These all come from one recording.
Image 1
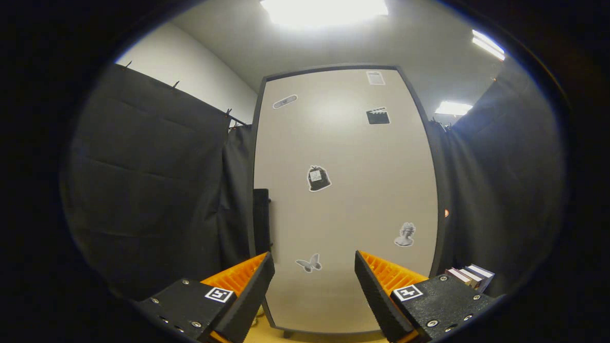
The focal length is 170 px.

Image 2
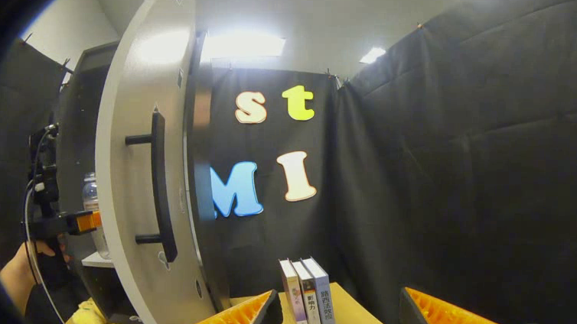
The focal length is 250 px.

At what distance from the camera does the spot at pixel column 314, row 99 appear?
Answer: roughly 142.4 cm
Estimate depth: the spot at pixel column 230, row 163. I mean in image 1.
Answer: roughly 122.5 cm
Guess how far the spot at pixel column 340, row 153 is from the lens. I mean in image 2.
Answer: roughly 129.2 cm
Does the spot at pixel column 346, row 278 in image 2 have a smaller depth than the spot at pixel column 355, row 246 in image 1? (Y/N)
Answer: N
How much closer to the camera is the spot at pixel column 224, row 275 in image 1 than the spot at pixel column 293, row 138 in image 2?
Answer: 122.6 cm
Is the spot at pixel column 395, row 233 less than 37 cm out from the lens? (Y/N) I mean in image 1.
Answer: Y
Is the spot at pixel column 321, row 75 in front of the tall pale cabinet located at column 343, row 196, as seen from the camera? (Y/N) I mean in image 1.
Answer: N
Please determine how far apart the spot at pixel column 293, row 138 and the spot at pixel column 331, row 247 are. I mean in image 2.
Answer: roughly 67.6 cm
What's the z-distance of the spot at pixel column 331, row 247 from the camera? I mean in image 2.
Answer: roughly 115.7 cm
